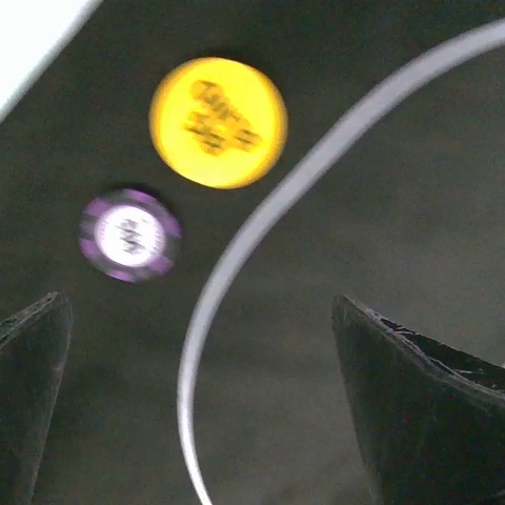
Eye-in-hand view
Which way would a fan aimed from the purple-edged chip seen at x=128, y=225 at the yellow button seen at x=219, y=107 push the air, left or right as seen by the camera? Right.
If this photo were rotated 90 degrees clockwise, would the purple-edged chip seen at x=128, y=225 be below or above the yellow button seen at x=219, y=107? Above.
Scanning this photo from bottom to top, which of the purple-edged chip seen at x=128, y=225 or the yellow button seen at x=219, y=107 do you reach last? The yellow button.
